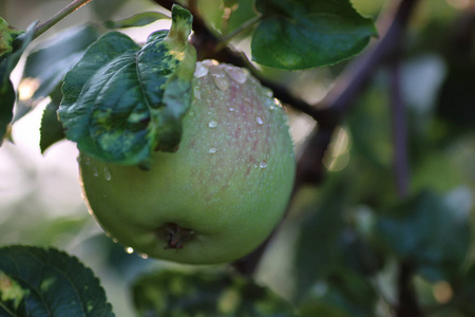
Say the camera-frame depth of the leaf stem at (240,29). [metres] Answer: 0.298m
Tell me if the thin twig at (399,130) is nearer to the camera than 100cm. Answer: yes
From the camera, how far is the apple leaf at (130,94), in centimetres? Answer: 25.2cm
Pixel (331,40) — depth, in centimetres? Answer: 29.4cm
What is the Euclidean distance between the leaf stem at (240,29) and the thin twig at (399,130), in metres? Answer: 0.195m
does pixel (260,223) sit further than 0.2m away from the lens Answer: yes
